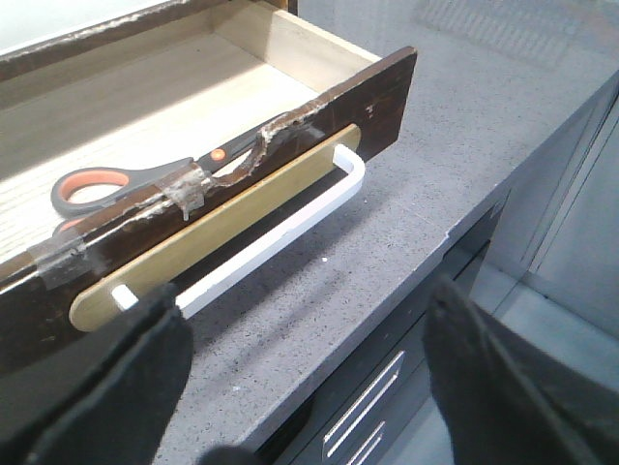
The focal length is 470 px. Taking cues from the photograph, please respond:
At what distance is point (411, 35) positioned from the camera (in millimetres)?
751

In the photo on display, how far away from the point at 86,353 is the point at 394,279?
14.05 inches

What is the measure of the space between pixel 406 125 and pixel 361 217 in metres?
0.170

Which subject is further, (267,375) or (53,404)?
(267,375)

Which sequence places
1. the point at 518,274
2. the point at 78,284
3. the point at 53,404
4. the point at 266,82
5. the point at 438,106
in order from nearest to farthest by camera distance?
the point at 53,404
the point at 78,284
the point at 266,82
the point at 438,106
the point at 518,274

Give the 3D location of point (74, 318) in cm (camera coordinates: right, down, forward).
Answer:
(-10.6, 4.8, 21.6)

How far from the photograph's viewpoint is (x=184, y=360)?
0.107 meters

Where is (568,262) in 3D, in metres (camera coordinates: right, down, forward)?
(0.670, 0.132, 1.244)

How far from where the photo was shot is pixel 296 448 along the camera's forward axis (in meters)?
0.478

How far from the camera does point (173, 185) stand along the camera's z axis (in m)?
0.224

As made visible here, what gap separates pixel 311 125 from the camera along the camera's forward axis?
275 millimetres

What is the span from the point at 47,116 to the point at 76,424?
35.5 cm

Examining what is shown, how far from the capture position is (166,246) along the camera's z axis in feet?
0.763

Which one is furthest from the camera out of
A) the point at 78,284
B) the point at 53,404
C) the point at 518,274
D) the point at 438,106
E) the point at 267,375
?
the point at 518,274

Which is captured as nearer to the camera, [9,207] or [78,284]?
[78,284]

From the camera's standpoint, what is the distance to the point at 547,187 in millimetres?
1065

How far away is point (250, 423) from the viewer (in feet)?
1.085

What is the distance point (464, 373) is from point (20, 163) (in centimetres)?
33.7

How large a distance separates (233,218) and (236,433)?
0.163 m

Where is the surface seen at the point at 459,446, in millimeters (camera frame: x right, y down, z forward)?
(30, 48, 97)

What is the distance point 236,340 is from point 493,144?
0.369 metres

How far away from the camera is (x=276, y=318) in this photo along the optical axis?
0.389 meters

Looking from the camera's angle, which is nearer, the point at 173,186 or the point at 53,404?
the point at 53,404
